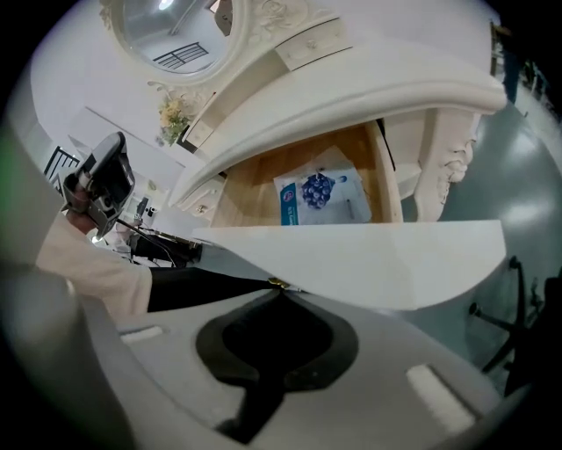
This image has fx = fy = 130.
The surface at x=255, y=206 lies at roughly 32.2 cm from the camera.
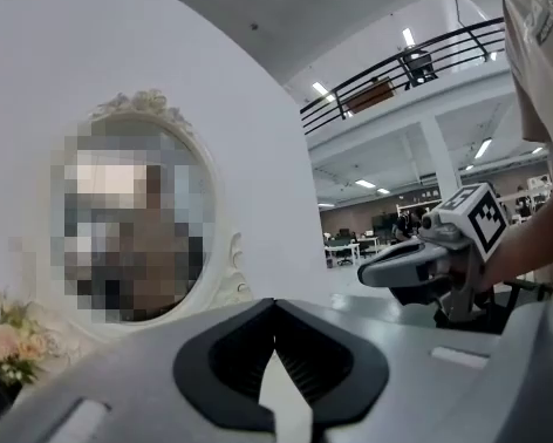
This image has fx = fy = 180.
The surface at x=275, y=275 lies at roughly 72.4 cm from the camera.
